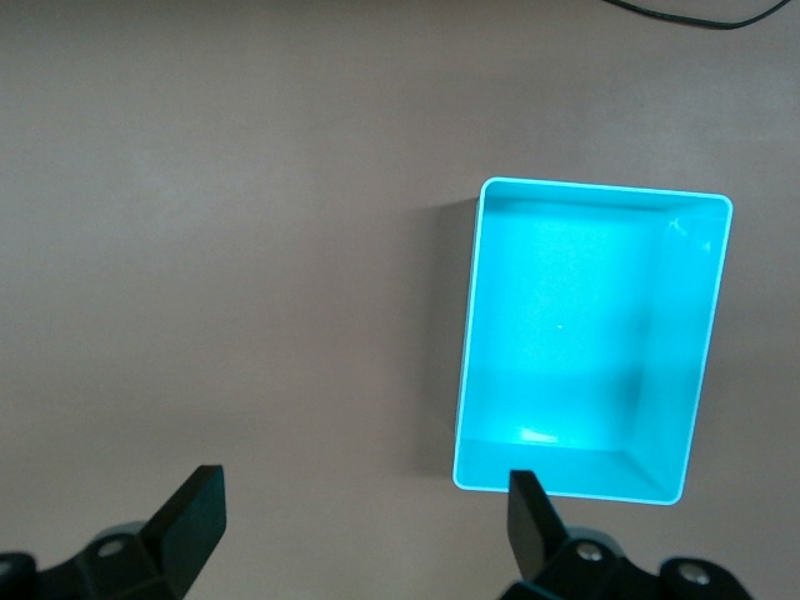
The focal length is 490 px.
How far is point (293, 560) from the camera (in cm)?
63.6
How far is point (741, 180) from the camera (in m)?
0.547
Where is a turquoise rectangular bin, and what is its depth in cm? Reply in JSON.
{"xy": [595, 284], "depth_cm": 56.7}
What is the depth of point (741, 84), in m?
0.531
